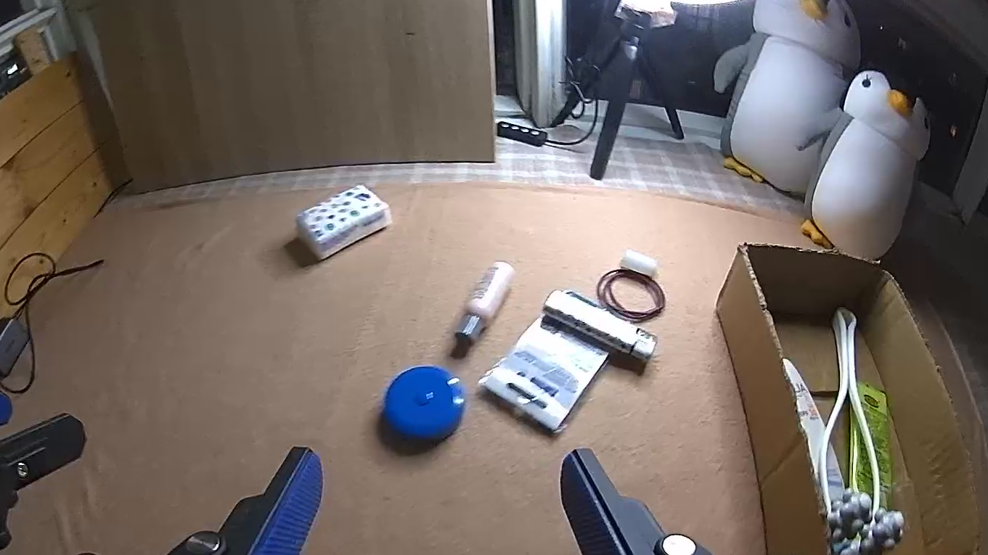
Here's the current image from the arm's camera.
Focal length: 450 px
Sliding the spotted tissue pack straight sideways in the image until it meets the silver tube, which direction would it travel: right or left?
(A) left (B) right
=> B
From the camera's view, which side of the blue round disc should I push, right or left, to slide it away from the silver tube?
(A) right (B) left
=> A
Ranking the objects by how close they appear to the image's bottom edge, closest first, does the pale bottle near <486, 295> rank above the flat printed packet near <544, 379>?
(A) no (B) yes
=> A
